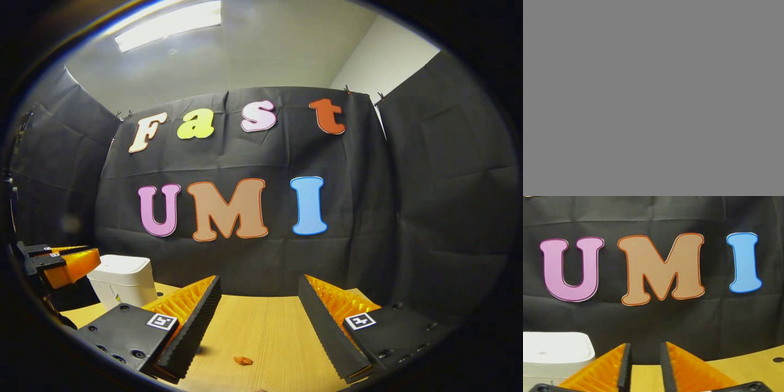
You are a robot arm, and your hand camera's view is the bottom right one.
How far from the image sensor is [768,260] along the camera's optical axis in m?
0.680

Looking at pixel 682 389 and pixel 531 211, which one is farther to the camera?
pixel 531 211

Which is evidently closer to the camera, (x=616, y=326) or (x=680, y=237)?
(x=680, y=237)

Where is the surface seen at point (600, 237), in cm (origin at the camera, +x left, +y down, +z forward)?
(20.6, -23.9, 67.5)

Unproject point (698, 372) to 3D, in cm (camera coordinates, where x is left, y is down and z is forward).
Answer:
(-2.8, 5.8, 10.9)

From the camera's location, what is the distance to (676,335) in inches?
29.78

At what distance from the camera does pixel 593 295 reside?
713 mm

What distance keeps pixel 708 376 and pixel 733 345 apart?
757 millimetres

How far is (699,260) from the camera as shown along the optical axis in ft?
2.251

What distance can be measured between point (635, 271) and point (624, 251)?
0.090m

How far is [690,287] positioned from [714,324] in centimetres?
20.1

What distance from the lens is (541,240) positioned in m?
0.685

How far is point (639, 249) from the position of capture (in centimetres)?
66.0

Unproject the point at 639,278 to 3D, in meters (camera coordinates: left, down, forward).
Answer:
(0.050, -0.061, 0.691)

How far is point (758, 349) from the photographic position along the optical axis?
0.760 m

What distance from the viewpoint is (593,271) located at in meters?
0.693

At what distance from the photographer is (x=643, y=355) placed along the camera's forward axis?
77.6 centimetres

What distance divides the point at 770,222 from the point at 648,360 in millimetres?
842

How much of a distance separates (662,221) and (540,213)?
0.553m

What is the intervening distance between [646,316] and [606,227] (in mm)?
416

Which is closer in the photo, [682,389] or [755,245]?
[682,389]
